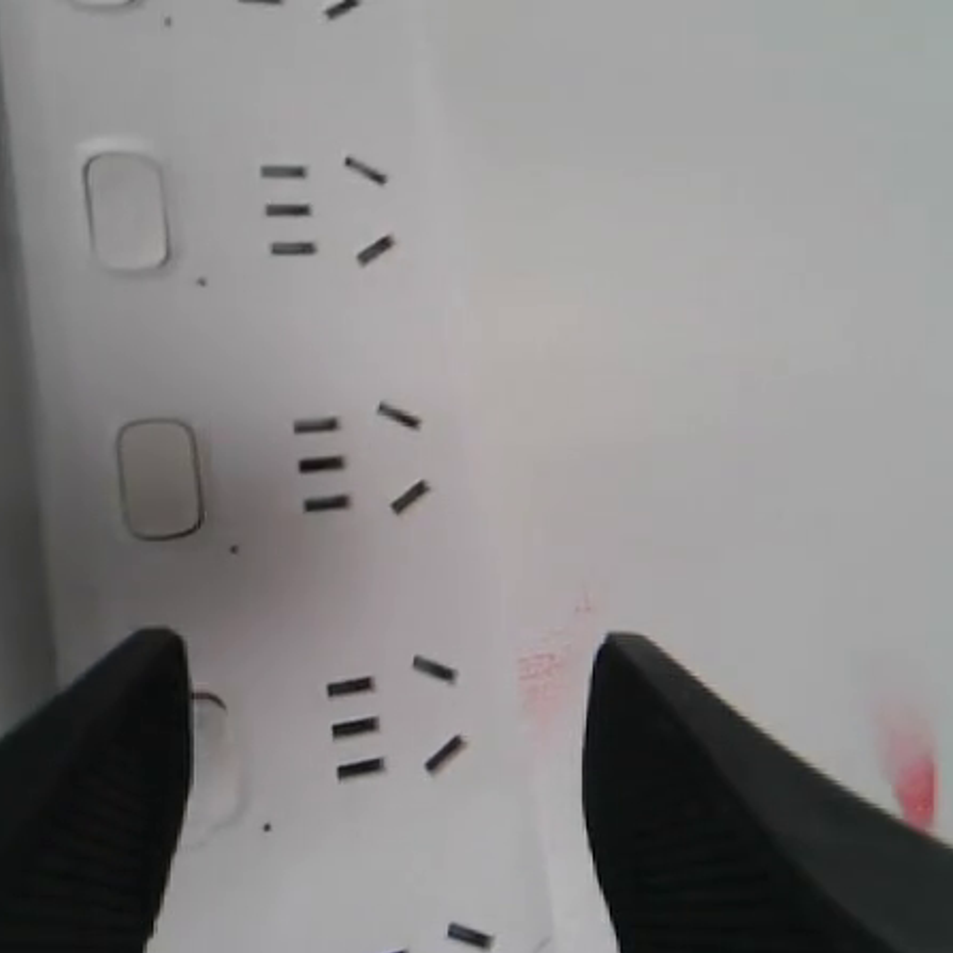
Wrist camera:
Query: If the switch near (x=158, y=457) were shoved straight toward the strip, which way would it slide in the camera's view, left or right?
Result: Right
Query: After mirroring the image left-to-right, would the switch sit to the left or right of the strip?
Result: Right
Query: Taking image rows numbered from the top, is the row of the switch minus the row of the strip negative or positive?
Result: Negative
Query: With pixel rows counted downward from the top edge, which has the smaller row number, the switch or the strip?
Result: The switch
